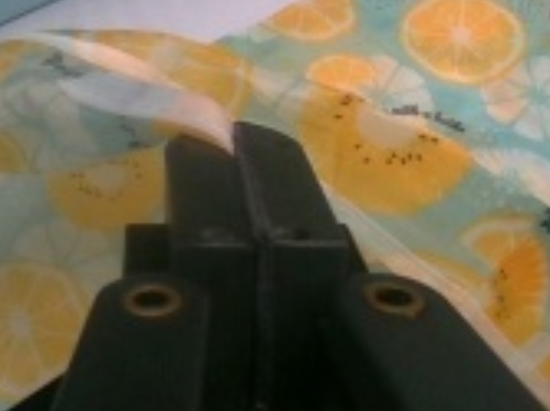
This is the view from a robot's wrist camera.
- camera to the spot at [439, 11] longer than camera to the spot at [268, 317]? Yes or no?
= yes
- How distant is the spot at [410, 96] from the spot at [258, 356]? (Unit: cm) Digits only.
= 24.2
- What's the camera's distance to the spot at [410, 96]? (Unit: cm) Digits only.
= 30.9
